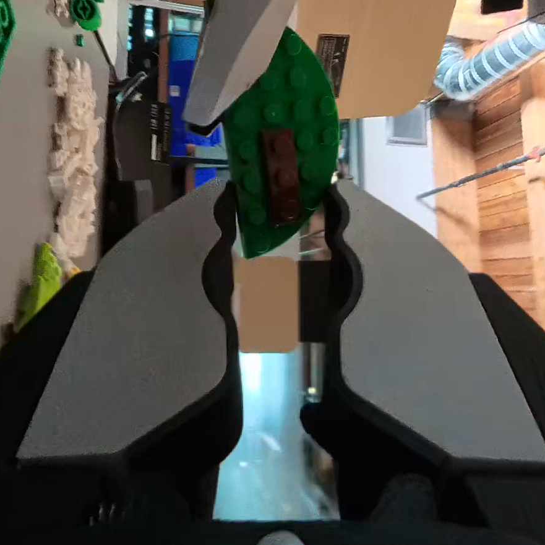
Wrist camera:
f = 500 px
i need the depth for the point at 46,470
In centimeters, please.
6.6 centimeters.
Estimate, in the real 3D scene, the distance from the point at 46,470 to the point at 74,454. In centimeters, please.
0.3 centimeters.
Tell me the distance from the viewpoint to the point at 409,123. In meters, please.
4.250 meters.
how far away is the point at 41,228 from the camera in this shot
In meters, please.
0.248 meters.
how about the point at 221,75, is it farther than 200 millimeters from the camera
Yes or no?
No.
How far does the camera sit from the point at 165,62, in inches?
67.6 inches.
